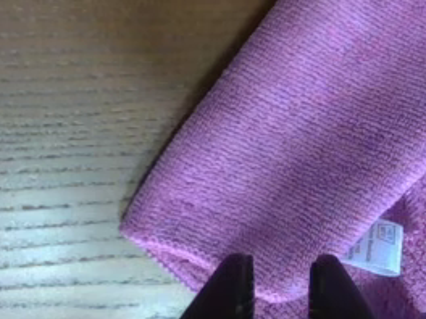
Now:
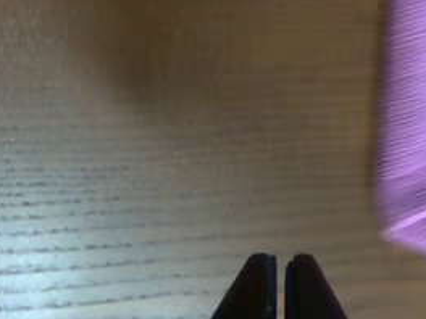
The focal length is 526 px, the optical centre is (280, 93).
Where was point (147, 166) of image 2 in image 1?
[82, 120]
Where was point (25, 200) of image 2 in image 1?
out of view
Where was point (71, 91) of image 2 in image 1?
out of view
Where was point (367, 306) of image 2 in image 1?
hidden
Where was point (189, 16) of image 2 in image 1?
out of view
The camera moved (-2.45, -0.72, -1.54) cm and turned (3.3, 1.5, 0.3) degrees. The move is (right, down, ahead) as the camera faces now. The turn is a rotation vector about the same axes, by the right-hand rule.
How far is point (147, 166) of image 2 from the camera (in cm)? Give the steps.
Match in image 1: (82, 120)
Lens distortion: small
Without the rotation = (82, 120) rotated by (-3.3, -1.5, -0.3) degrees = (65, 152)
Disparity in x = 65 − 147 = -82 px
Pixels from centre = 65 − 280 = -215 px
Depth = (focal length × move right − pixels from centre × move ahead) ÷ disparity = (526 × (-2.45) − (-215) × (-1.54)) ÷ (-82) = (-1288.7 − 331.1) ÷ (-82) = -1619.8 ÷ (-82) = 19.8 cm
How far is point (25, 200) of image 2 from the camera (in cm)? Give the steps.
Match in image 1: out of view, so can't triangulate
Depth ≈ 18.5 cm
